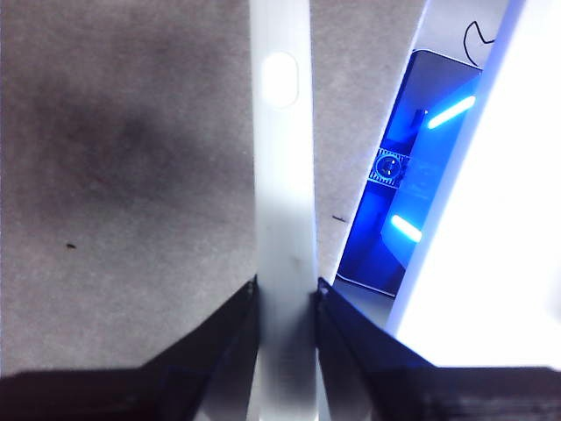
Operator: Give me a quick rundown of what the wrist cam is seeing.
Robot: A long pale bar runs down the middle of the view over a mottled grey-brown surface, with dark gripper parts along the bottom edge. On the right there's an overexposed white panel beside a dark glossy area glowing blue. A thin dark wire or cord shows near the top right.
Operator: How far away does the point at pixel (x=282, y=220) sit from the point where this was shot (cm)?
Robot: 11.6
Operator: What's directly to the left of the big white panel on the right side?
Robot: A dark, glossy recessed strip lit in blue is just left of the white panel.
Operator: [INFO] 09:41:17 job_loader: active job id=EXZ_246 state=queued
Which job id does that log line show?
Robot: EXZ_246
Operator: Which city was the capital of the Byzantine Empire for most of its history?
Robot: Constantinople was the Byzantine capital for most of the empire's history.
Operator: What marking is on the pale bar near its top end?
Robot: A bright white oval
